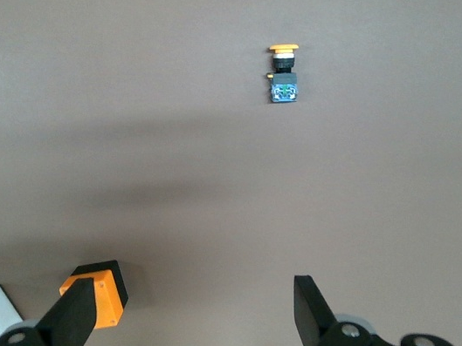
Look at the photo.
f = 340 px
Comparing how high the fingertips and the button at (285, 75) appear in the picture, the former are lower.
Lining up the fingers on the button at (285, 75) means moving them 4.2 inches to the right and 5.5 inches up.
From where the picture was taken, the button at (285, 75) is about 18.1 inches away.
